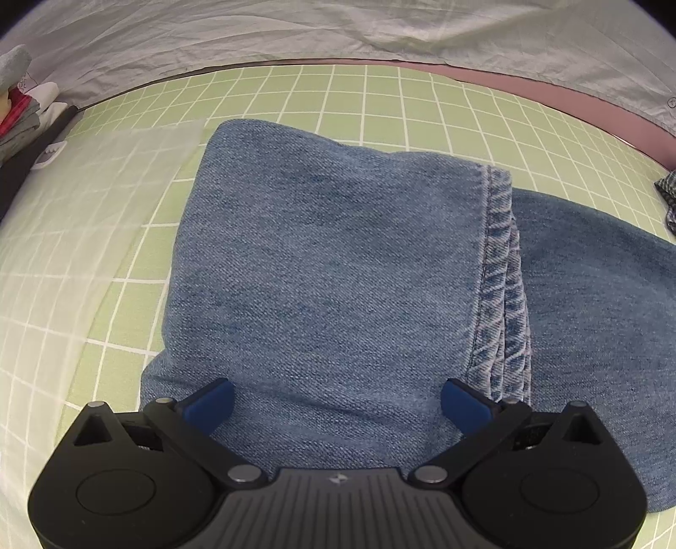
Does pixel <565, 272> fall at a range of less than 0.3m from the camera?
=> yes
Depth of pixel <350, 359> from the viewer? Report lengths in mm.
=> 138
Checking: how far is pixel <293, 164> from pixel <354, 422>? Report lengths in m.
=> 0.128
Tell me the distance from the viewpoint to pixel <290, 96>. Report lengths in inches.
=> 10.6
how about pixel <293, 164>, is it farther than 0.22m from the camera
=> no
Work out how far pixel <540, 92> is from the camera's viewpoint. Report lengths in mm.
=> 281
